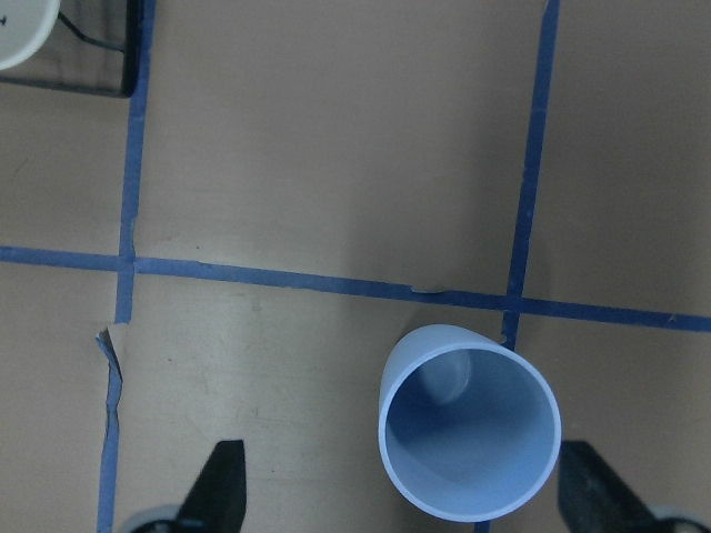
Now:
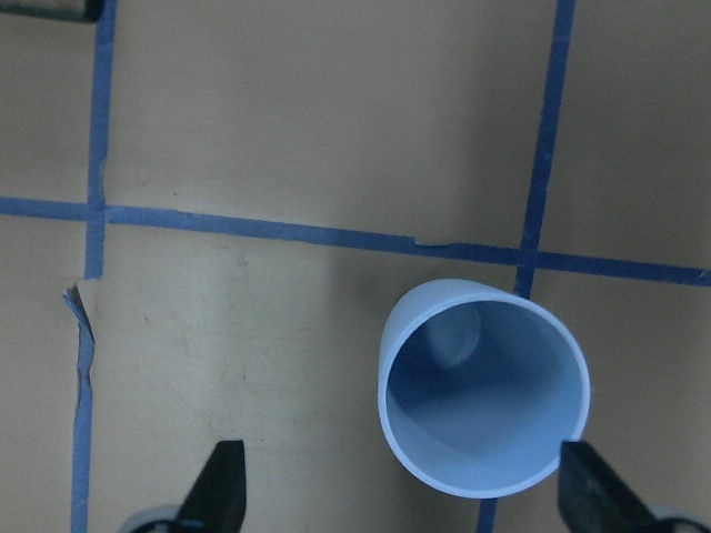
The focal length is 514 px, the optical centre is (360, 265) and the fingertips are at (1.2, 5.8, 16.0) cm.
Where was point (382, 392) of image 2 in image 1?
[382, 427]
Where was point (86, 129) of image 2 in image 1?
[119, 190]
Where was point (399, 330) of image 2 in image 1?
[397, 372]
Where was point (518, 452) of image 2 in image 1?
[501, 481]
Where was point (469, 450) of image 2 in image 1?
[460, 480]
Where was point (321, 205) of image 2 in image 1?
[328, 257]
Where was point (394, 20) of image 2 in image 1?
[391, 96]
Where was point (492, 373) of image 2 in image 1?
[480, 413]
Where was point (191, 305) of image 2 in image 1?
[210, 347]
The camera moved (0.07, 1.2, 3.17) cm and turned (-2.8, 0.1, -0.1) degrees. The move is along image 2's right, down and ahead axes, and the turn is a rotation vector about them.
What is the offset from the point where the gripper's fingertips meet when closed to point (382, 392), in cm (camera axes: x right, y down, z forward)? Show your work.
Same point in image 1: (382, 427)
Lens distortion: small
With the camera's turn undone = (382, 427) rotated by (2.8, -0.1, 0.1) degrees = (381, 400)
Shift in y = 400 - 392 = 8 px, too small to triangulate
Depth ~ 17.9 cm
Right of the camera = (x - centre x) * depth / focal length = (382 - 360) * 17.9 / 514 = 0.8 cm
Down from the camera = (y - centre y) * depth / focal length = (392 - 265) * 17.9 / 514 = 4.4 cm
Offset = (right, down, depth) - fingertips = (0.8, 4.4, 17.9) - (1.2, 5.8, 16.0) = (-0.4, -1.4, 1.9) cm
Between the fingers? no
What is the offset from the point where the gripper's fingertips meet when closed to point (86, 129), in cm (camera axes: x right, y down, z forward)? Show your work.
Same point in image 1: (119, 190)
Lens distortion: small
With the camera's turn undone = (119, 190) rotated by (2.8, -0.1, 0.1) degrees = (116, 164)
Shift in y = 164 - 129 = 35 px
Pixels from centre = 164 - 265 = -101 px
Depth = (focal length * move down - pixels from centre * move ahead) / shift = (514 * 1.2 - (-101) * 3.17) / 35 = (616.8 - (-320.17)) / 35 = 936.97 / 35 = 26.8 cm
Right of the camera = (x - centre x) * depth / focal length = (86 - 360) * 26.8 / 514 = -14.3 cm
Down from the camera = (y - centre y) * depth / focal length = (129 - 265) * 26.8 / 514 = -7.1 cm
Offset = (right, down, depth) - fingertips = (-14.3, -7.1, 26.8) - (1.2, 5.8, 16.0) = (-15.5, -12.9, 10.8) cm
Between the fingers? no
